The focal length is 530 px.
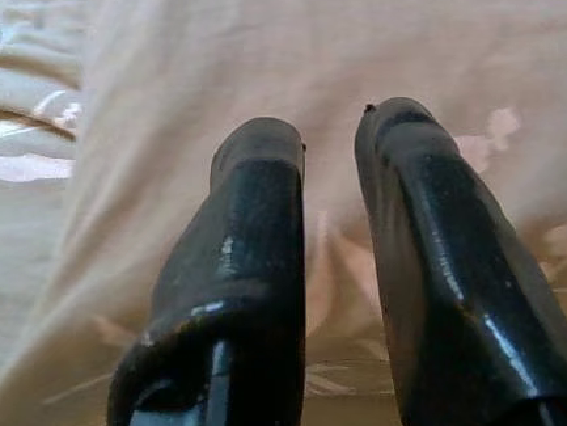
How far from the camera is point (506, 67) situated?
197 mm

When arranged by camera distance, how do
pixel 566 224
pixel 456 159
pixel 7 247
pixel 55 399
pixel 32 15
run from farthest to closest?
pixel 32 15 > pixel 7 247 > pixel 55 399 > pixel 566 224 > pixel 456 159

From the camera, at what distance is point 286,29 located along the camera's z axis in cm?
21.2

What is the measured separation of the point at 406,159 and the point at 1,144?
340mm

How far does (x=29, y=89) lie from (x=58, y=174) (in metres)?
0.070

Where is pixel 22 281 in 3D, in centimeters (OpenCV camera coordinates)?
(-15.1, 3.9, 31.8)

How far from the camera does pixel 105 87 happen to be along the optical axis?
8.49 inches

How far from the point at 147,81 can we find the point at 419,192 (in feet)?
0.549

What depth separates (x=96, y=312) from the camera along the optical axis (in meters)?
0.205

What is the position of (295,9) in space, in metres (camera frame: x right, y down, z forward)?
(0.005, -0.084, 0.214)

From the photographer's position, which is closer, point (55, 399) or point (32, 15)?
point (55, 399)

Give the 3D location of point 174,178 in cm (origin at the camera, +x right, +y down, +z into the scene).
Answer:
(-4.0, -1.2, 19.6)

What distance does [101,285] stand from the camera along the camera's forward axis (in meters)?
0.202

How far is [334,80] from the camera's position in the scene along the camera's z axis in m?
0.204

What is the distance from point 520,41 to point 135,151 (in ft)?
0.516

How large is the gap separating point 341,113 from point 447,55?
49 millimetres

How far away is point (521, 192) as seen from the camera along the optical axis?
0.618 ft

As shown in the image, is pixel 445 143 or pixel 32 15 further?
pixel 32 15

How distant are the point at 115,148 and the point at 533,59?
16.7 cm

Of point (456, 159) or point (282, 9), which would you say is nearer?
point (456, 159)

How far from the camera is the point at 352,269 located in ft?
0.633

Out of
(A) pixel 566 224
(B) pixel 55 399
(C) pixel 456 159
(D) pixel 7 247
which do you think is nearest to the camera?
(C) pixel 456 159

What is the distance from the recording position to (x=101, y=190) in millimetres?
199
